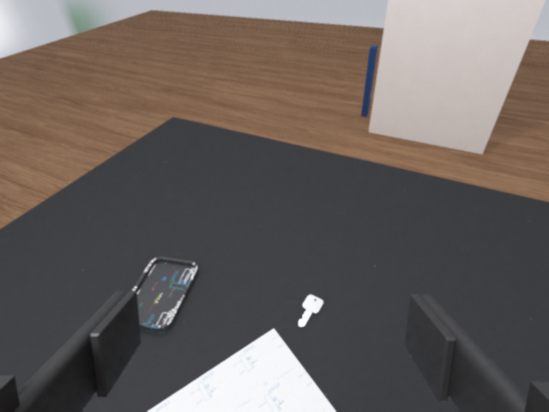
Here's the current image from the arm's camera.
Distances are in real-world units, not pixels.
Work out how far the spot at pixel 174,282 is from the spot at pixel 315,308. 20 centimeters
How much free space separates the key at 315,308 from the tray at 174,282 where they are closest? 16 centimeters
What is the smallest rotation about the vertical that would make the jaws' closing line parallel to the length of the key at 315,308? 59 degrees
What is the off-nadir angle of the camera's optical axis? 49 degrees
